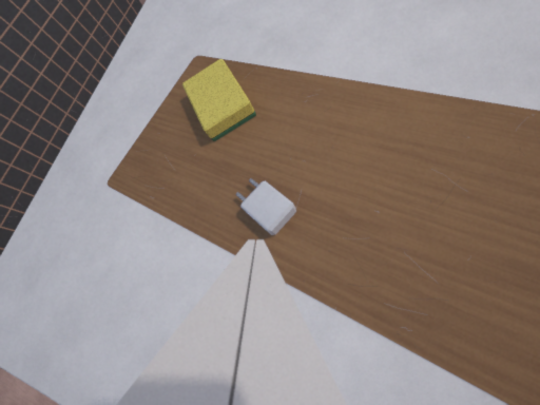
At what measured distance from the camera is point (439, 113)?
0.867 ft

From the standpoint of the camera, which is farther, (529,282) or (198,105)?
(198,105)

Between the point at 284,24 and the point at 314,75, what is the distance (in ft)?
0.359

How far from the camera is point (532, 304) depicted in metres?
0.192

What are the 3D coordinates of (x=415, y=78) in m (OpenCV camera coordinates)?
(0.146, -0.125, 0.288)

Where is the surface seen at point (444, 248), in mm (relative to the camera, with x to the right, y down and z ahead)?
(135, 35, 220)

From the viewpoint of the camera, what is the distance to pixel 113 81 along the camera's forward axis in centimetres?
45.3

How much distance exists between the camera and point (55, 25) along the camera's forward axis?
1.769 feet

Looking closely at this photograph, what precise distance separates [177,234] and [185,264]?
3.5 centimetres

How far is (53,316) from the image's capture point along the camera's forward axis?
310 mm

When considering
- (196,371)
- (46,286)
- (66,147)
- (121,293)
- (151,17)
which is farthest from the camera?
(151,17)

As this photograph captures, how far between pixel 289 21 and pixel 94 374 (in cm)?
46.0

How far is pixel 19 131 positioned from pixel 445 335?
0.686 metres

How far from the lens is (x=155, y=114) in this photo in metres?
0.388

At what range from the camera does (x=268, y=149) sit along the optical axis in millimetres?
308

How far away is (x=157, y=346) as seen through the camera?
0.261 meters

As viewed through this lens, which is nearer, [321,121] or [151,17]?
[321,121]
